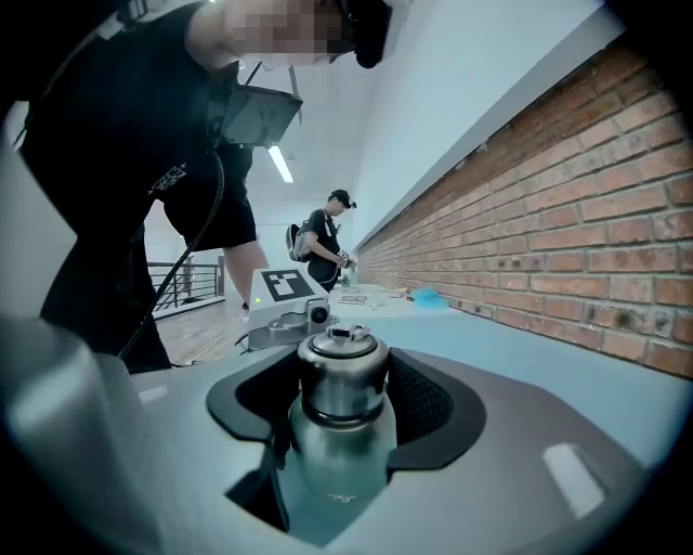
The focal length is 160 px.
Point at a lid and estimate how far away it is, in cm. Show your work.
Position in the image: (354, 341)
Edges: (308, 343), (374, 341)
Size in pixels = √((374 − 308)² + (343 − 341)²) = 66 px
Real size ≈ 3.7 cm
Distance = focal length × real size / size in pixels = 160 × 3.7 / 66 = 9.0 cm
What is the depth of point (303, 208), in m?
3.89
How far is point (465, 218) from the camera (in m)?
0.60
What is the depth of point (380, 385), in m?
0.08
